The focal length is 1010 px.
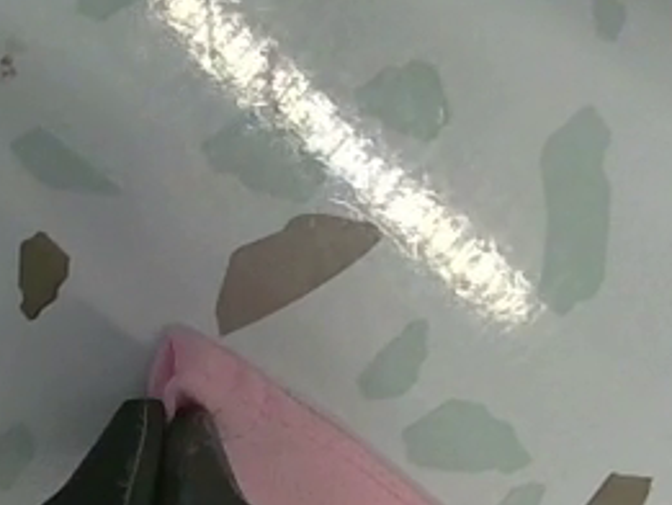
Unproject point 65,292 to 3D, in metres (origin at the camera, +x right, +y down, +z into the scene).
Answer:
(-0.039, 0.006, 0.140)

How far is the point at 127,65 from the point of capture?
134mm

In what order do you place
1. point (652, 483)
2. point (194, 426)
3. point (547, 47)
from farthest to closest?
point (652, 483), point (547, 47), point (194, 426)

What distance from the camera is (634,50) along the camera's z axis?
15.3 cm

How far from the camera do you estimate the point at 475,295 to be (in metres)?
0.158

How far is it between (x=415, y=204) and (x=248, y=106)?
0.029m

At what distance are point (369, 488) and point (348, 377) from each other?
2.0cm

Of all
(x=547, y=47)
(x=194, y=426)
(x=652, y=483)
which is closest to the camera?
(x=194, y=426)

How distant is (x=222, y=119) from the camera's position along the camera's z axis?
0.139 metres

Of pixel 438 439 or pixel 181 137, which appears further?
pixel 438 439

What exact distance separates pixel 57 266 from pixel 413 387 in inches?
2.30

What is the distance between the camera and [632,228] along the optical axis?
0.162m

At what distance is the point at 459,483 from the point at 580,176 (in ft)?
0.173

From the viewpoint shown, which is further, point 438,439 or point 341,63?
point 438,439

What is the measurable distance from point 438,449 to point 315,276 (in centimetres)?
3.7

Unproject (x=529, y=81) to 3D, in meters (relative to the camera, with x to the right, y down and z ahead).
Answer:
(0.028, -0.025, 0.150)

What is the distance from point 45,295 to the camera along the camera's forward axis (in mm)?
139

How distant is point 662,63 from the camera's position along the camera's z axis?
0.509 feet

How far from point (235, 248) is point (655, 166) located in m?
0.066

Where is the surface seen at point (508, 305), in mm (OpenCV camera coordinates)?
(26, 8, 160)

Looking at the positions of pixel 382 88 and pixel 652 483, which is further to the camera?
pixel 652 483

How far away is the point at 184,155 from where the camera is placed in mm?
139

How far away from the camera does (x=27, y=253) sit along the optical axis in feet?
0.449
